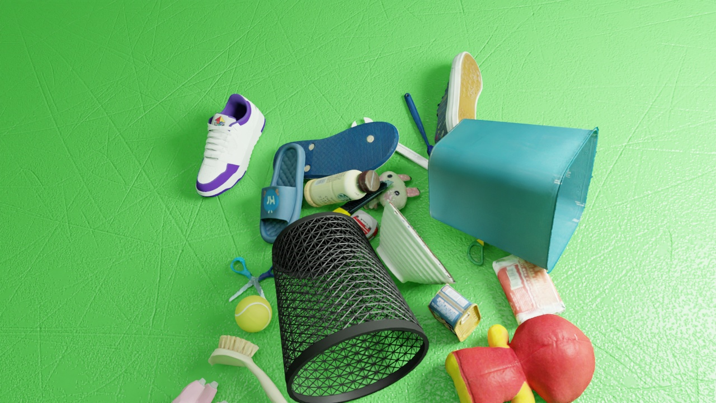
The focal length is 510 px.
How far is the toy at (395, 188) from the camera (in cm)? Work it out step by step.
Edge pixels: (365, 206), (419, 192)
Real size parallel to the image plane ≈ 10.9 cm
Size in pixels = √((419 - 365)² + (206 - 192)²) = 56 px
Depth = focal length × real size / size in pixels = 510 × 10.9 / 56 = 99.3 cm
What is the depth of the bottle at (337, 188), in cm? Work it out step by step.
Edge pixels: (303, 194), (379, 180)
Real size parallel to the image plane ≈ 14.7 cm
Size in pixels = √((379 - 303)² + (194 - 180)²) = 77 px
Depth = focal length × real size / size in pixels = 510 × 14.7 / 77 = 97.4 cm
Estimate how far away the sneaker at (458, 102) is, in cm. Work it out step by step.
Edge pixels: (457, 54), (437, 142)
Real size parallel to the image plane ≈ 18.5 cm
Size in pixels = √((457 - 437)² + (142 - 54)²) = 90 px
Depth = focal length × real size / size in pixels = 510 × 18.5 / 90 = 104.8 cm
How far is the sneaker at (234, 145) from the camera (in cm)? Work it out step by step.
Edge pixels: (244, 97), (203, 196)
Real size parallel to the image plane ≈ 23.4 cm
Size in pixels = √((244 - 203)² + (196 - 97)²) = 107 px
Depth = focal length × real size / size in pixels = 510 × 23.4 / 107 = 111.5 cm
